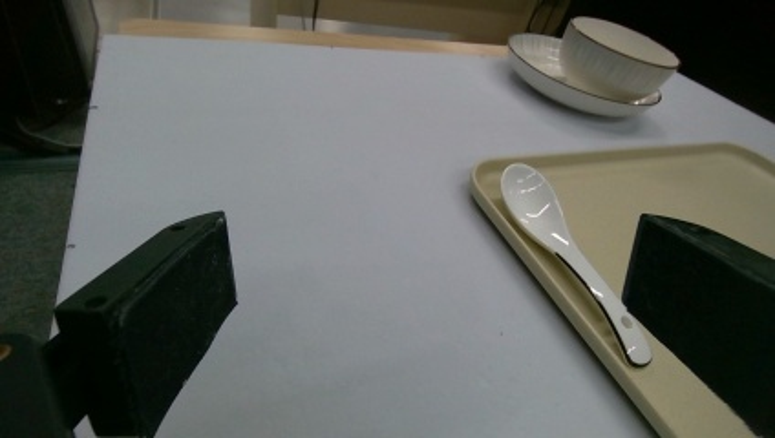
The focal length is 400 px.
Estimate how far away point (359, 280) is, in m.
0.204
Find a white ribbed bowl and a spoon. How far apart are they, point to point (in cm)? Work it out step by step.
White ribbed bowl: at (616, 62), depth: about 37.5 cm
Spoon: at (529, 192), depth: about 25.9 cm
Difference across the image: about 18.3 cm
Depth difference = 37.5 - 25.9 = 11.6 cm
Straight-line distance = sqrt(difference across the image^2 + depth difference^2) = sqrt(18.3^2 + 11.6^2) = 21.7 cm
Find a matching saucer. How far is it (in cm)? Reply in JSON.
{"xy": [534, 50], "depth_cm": 50.3}
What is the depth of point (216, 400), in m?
0.150
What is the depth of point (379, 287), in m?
0.204
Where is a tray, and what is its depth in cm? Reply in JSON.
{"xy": [702, 185], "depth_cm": 36.0}
